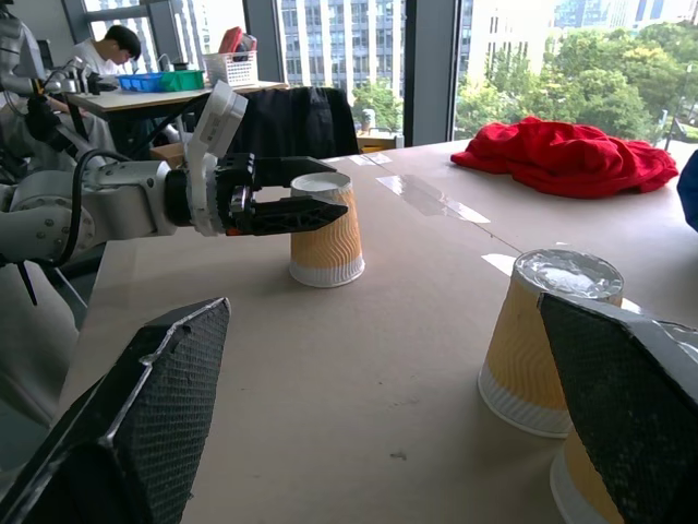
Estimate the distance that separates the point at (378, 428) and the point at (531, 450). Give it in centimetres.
7.8 centimetres.
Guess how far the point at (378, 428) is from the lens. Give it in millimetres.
235 millimetres.
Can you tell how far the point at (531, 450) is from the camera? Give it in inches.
8.5 inches.
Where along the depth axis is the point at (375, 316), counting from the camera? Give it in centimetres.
32.8 centimetres.
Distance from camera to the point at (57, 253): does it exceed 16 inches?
No.
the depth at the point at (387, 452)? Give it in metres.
0.221 metres.
